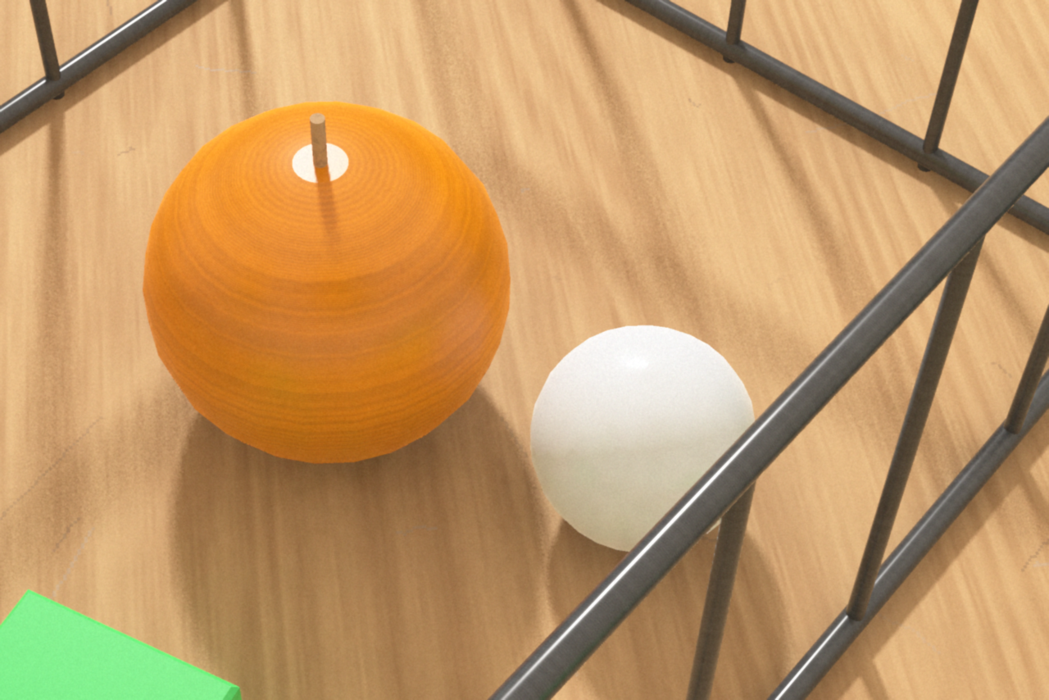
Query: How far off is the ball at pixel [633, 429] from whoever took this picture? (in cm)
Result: Approx. 31.9 cm.
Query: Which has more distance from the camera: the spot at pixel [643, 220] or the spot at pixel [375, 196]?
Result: The spot at pixel [643, 220].
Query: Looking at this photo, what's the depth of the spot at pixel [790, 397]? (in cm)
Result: Approx. 23.2 cm.
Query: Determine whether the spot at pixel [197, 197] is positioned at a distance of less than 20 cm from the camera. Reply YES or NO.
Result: NO.
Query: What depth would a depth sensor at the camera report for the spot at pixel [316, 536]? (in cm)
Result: Approx. 34.7 cm.
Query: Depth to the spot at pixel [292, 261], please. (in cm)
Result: Approx. 31.4 cm.
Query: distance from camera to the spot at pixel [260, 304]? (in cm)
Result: Approx. 31.5 cm.
